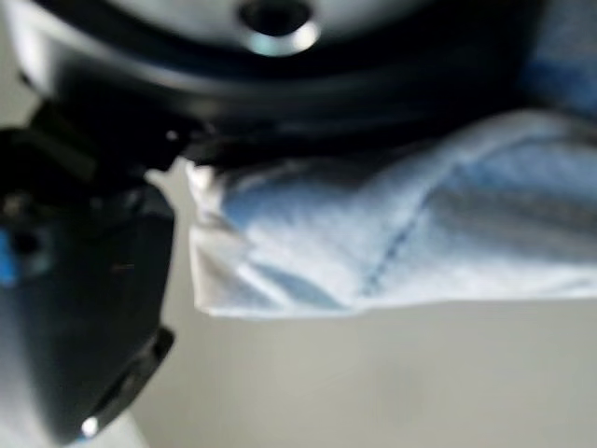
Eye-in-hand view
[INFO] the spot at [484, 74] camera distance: 0.052 metres
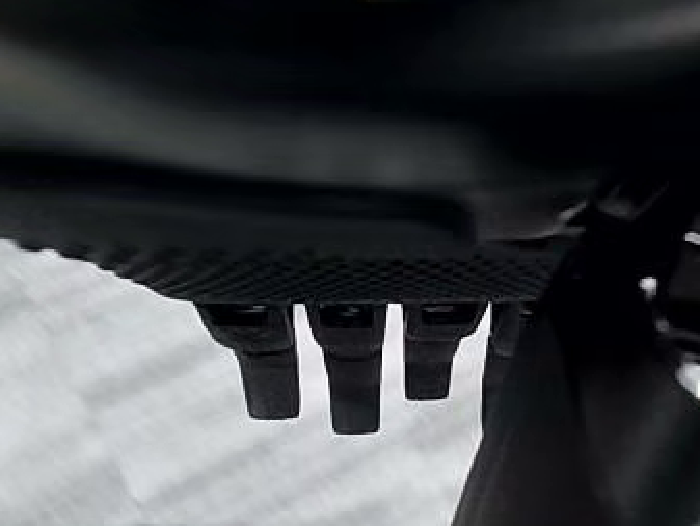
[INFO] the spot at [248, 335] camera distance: 0.130 metres
